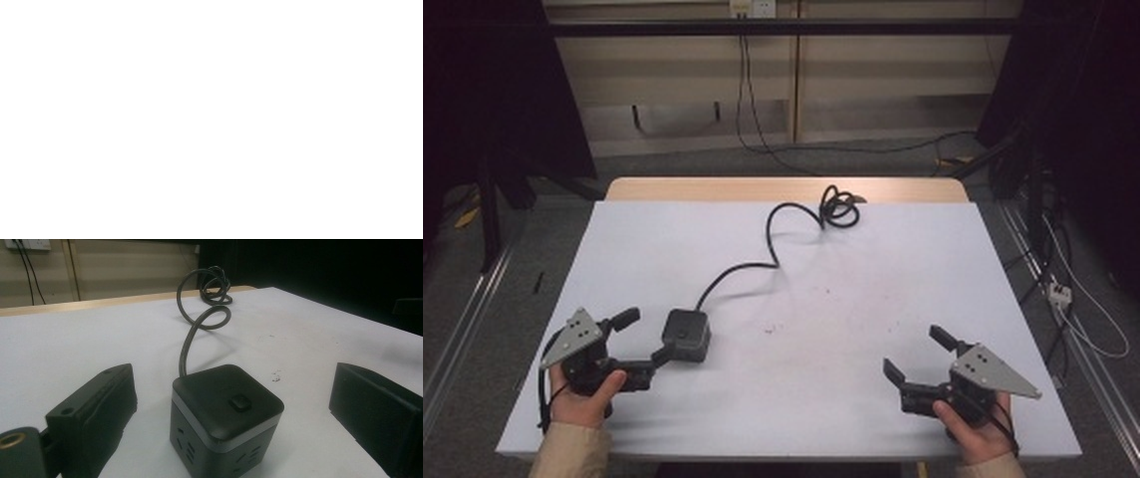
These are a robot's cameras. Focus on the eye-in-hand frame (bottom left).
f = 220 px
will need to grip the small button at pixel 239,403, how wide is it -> 0.012 meters
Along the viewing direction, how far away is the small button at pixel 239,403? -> 0.134 meters
